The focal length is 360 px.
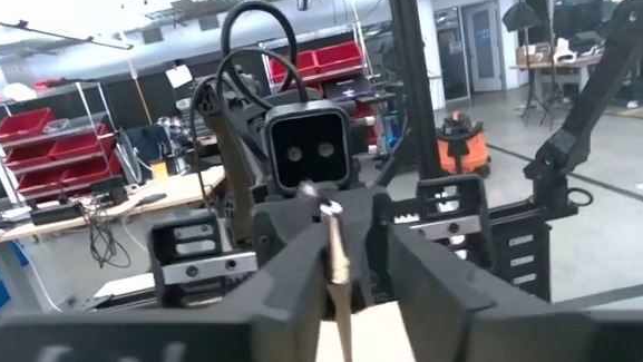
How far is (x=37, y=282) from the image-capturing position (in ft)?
8.825

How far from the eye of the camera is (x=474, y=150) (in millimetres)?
3529

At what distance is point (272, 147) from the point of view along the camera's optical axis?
209 millimetres

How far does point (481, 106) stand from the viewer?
4996mm

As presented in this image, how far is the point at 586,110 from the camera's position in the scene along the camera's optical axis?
63.3cm

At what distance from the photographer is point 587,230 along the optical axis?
227.7 cm

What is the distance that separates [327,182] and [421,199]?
0.056 meters

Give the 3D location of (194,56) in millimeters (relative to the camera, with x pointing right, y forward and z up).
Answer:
(-1717, 4872, 1687)

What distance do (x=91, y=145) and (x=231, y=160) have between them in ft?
15.601

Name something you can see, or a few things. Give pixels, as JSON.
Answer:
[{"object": "brush", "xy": [337, 267]}]

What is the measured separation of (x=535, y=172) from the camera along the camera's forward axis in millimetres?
723

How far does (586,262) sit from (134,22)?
16.872 ft

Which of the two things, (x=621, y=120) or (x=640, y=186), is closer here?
(x=640, y=186)

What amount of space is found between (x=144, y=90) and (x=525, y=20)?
5.036 meters

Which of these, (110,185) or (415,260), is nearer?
(415,260)

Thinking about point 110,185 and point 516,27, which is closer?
point 110,185

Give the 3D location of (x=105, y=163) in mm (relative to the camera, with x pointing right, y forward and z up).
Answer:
(-2705, 4517, 223)

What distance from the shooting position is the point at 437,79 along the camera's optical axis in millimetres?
4877
